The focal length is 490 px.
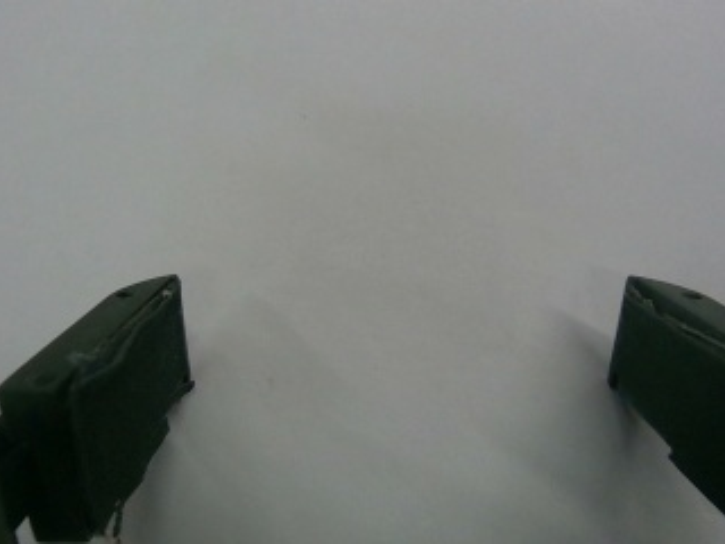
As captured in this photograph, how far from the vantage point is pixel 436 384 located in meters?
0.105

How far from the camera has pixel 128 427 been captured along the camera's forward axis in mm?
70

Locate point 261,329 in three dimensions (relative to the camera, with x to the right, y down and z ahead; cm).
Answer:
(-2.2, 1.3, 10.9)

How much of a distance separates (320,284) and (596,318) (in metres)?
0.064

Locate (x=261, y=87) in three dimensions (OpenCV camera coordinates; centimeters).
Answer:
(-2.9, -5.3, 14.1)

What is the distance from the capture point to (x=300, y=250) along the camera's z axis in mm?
118

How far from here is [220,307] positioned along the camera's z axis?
111 millimetres

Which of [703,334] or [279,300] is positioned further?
[279,300]

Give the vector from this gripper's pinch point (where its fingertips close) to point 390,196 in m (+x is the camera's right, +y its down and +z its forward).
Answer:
(0.000, -0.026, 0.013)

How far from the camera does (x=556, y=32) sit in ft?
0.519

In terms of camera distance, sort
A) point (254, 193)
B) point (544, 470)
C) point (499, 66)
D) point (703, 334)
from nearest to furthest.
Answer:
point (703, 334), point (544, 470), point (254, 193), point (499, 66)

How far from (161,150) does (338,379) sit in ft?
0.255

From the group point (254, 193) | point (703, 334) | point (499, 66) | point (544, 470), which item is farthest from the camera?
point (499, 66)

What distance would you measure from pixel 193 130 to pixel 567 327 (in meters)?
0.108

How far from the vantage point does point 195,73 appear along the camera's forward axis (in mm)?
143

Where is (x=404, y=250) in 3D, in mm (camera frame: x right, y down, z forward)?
(10, -5, 119)

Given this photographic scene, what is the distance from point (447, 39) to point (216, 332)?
11.4 cm

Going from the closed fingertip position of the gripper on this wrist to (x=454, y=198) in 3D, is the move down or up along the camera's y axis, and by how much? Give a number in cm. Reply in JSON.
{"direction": "up", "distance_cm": 2.5}

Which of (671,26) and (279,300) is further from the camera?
(671,26)

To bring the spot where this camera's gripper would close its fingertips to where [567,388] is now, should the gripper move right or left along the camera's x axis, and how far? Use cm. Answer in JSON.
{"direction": "right", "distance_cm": 3.6}

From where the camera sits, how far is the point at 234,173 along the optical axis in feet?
0.418

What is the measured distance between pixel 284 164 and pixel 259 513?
83mm

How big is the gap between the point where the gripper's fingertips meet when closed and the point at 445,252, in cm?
1.8

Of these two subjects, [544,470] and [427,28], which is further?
[427,28]

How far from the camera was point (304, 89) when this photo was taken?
0.463 ft

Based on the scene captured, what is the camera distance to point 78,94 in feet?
0.454

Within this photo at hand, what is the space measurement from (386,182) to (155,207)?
0.059 metres
